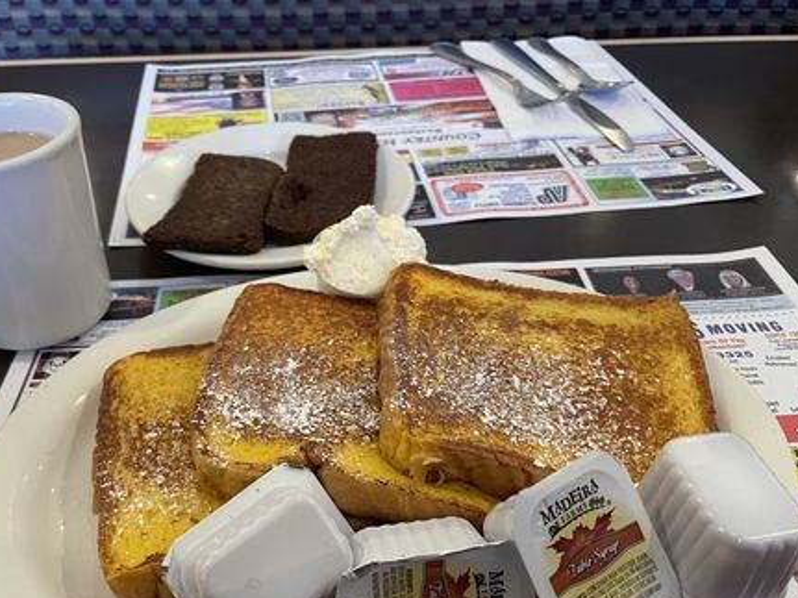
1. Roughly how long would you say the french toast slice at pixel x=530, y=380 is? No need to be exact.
roughly 5 in
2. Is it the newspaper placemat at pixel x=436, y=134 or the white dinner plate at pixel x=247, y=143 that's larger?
the newspaper placemat
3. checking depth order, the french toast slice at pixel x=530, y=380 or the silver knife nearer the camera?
the french toast slice
